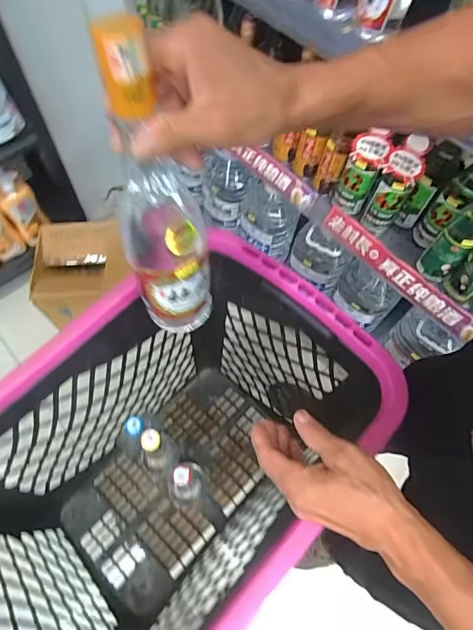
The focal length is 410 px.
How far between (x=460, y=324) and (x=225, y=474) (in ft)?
1.856

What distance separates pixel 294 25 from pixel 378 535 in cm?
74.5

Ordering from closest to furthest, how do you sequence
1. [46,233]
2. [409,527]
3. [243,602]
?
[409,527] < [243,602] < [46,233]

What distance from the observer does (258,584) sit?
0.419 metres

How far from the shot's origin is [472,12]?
0.300 m

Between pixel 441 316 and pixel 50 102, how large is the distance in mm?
1355

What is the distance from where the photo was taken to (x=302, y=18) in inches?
26.89

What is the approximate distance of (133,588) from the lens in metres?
0.758

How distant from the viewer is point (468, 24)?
0.301 m

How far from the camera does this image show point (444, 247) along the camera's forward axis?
2.524 feet

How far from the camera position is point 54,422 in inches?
23.71

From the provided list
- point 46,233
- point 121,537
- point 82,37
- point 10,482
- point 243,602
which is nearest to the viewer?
point 243,602

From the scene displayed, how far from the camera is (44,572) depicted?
62.1 cm

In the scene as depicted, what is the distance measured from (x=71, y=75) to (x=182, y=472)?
1349 mm

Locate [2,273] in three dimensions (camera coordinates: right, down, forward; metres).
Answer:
(-0.737, -0.130, 1.249)

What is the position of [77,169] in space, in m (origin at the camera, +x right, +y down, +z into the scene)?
(-0.540, -0.493, 1.362)

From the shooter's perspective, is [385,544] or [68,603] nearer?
[385,544]

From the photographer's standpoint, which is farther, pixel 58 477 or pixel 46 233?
pixel 46 233

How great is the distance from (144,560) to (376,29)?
989 millimetres

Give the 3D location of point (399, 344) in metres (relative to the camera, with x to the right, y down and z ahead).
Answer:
(0.376, 0.068, 0.983)

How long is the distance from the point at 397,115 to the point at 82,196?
1291 mm

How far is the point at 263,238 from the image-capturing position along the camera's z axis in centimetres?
113.2

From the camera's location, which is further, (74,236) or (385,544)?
(74,236)
